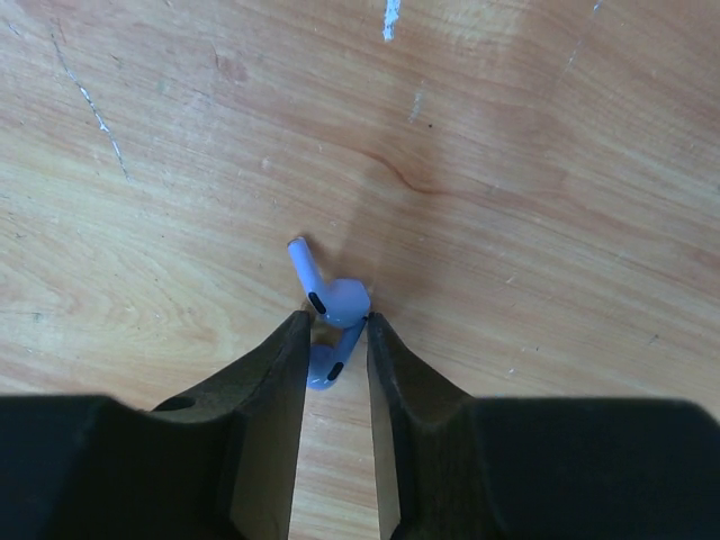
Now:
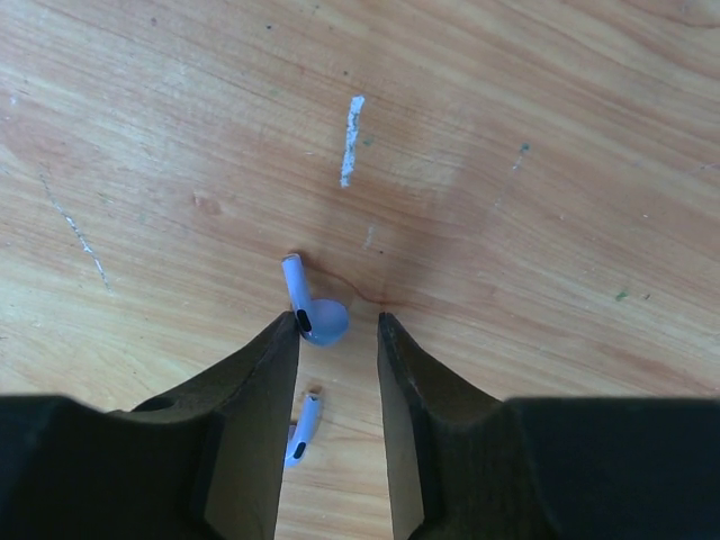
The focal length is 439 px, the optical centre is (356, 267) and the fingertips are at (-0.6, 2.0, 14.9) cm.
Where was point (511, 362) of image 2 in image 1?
[582, 273]
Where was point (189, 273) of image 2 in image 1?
[212, 156]
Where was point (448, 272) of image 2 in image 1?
[508, 152]
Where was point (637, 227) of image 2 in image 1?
out of view
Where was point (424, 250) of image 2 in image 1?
[481, 122]
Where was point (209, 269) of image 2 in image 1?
[234, 150]
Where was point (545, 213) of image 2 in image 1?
[632, 70]
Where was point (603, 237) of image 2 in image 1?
[706, 103]
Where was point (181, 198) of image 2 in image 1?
[202, 60]
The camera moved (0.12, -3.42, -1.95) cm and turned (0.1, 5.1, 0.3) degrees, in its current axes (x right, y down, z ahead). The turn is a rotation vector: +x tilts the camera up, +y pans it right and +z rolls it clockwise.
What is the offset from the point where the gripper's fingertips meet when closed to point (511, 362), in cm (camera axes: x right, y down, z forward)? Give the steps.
Same point in image 1: (582, 273)
Lens distortion: small
With the camera's turn undone = (582, 273) rotated by (-0.1, -5.1, -0.3) degrees = (535, 272)
Shift in y = 272 - 362 = -90 px
Pixels from centre = 272 - 267 = 5 px
Depth = (focal length * move down - pixels from centre * move ahead) / shift = (439 * (-3.42) - 5 * (-1.95)) / (-90) = (-1501.38 - (-9.75)) / (-90) = -1491.63 / (-90) = 16.6 cm
Right of the camera = (x - centre x) * depth / focal length = (511 - 356) * 16.6 / 439 = 5.9 cm
Down from the camera = (y - centre y) * depth / focal length = (362 - 267) * 16.6 / 439 = 3.6 cm
From the fingertips = (right, down, depth) - fingertips = (5.9, 3.6, 16.6) - (-0.6, 2.0, 14.9) = (6.5, 1.6, 1.7) cm
Is that point where the fingertips would close? no
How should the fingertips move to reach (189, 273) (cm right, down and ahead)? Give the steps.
Same point in image 1: (212, 156)
Lens distortion: small
With the camera's turn undone = (212, 156) rotated by (-0.1, -5.1, -0.3) degrees = (167, 154)
Shift in y = 154 - 273 = -119 px
Pixels from centre = 154 - 267 = -113 px
Depth = (focal length * move down - pixels from centre * move ahead) / shift = (439 * (-3.42) - (-113) * (-1.95)) / (-119) = (-1501.38 - 220.35) / (-119) = -1721.73 / (-119) = 14.5 cm
Right of the camera = (x - centre x) * depth / focal length = (189 - 356) * 14.5 / 439 = -5.5 cm
Down from the camera = (y - centre y) * depth / focal length = (273 - 267) * 14.5 / 439 = 0.2 cm
From the fingertips = (right, down, depth) - fingertips = (-5.5, 0.2, 14.5) - (-0.6, 2.0, 14.9) = (-4.9, -1.8, -0.4) cm
Is that point where the fingertips would close? maybe
